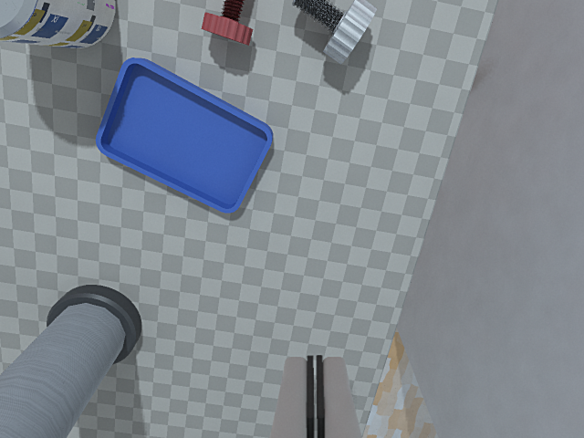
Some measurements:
distance camera to the bolt at pixel (228, 23): 30.1 cm
the tray at pixel (182, 135) distance to camera: 36.5 cm
range the tray at pixel (182, 135) to the bolt at pixel (228, 23): 10.8 cm
distance to the spot at pixel (64, 278) minus distance to the spot at pixel (302, 35): 8.4 cm
